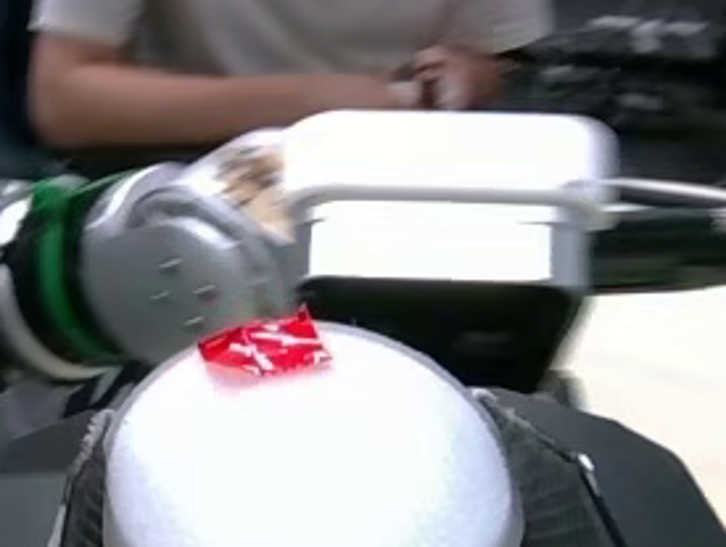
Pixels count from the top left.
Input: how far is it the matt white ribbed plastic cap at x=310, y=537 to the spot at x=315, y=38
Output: 97.9 cm
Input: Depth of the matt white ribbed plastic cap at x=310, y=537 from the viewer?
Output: 7.7 cm
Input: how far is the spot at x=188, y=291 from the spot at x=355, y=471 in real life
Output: 21.2 cm
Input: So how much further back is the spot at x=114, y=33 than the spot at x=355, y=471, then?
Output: 93.7 cm
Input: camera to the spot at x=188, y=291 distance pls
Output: 28.8 cm
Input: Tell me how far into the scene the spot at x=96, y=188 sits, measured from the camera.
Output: 30.7 cm
